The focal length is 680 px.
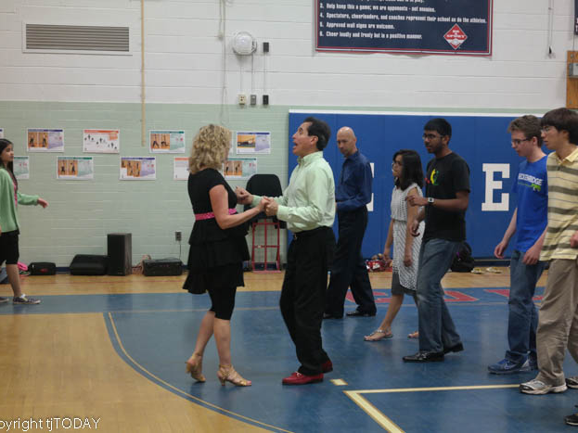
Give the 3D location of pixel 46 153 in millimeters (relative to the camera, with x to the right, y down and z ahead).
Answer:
(-3729, -972, 10555)

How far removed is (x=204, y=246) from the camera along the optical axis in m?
4.59

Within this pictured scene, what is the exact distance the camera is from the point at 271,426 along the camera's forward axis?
3913 mm

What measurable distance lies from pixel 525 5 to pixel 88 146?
24.8 feet

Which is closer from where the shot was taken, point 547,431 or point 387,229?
point 547,431

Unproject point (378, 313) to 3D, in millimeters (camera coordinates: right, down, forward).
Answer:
(983, 1063, 7413)

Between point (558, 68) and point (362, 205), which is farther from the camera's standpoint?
point (558, 68)

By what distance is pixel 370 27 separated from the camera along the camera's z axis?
436 inches

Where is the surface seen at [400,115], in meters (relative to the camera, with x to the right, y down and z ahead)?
(1.83, -1.66, 11.16)

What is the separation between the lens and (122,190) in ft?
35.2

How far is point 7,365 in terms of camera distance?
526 centimetres

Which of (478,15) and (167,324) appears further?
(478,15)

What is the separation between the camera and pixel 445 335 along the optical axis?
5.55 m

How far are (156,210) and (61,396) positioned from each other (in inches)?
254

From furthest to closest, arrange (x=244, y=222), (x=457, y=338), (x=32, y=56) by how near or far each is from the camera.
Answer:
(x=32, y=56)
(x=457, y=338)
(x=244, y=222)

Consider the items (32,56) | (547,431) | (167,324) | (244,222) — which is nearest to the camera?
(547,431)

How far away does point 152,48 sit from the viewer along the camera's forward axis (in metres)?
10.6

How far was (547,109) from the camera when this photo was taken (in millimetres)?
11607

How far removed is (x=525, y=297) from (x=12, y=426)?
344 centimetres

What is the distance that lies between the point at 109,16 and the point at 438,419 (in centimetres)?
862

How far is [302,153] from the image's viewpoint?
475cm

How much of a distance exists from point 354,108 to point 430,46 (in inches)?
65.0

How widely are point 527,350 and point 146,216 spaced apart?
23.3ft
